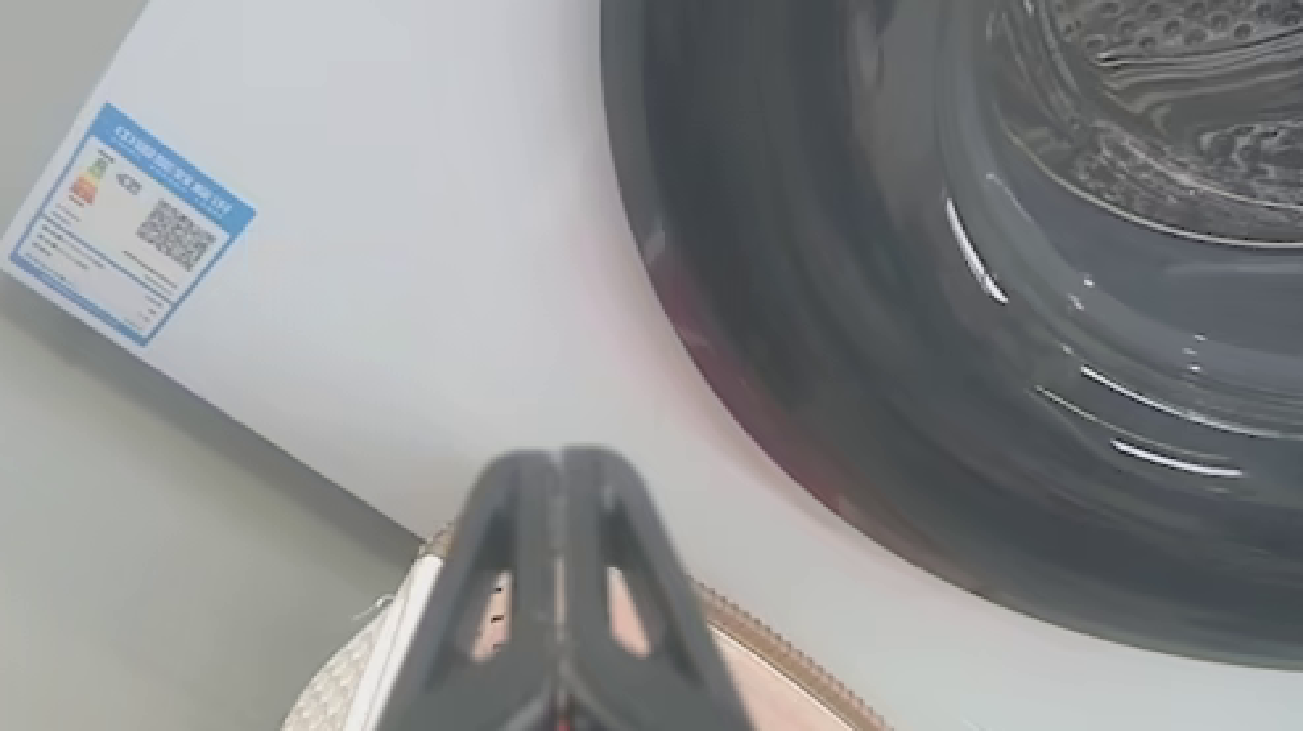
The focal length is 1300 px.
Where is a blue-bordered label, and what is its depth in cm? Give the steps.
Location: (141, 220)
Opposite edges: (55, 180), (201, 276)
Size in the image = √((201 − 55)² + (276 − 180)²) = 175 px
Actual size ≈ 6.6 cm
Depth = focal length × actual size ÷ size in the image = 1300 × 6.6 ÷ 175 = 49.0 cm
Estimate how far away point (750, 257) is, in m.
0.413
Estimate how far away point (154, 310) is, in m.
0.541
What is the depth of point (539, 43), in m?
0.420
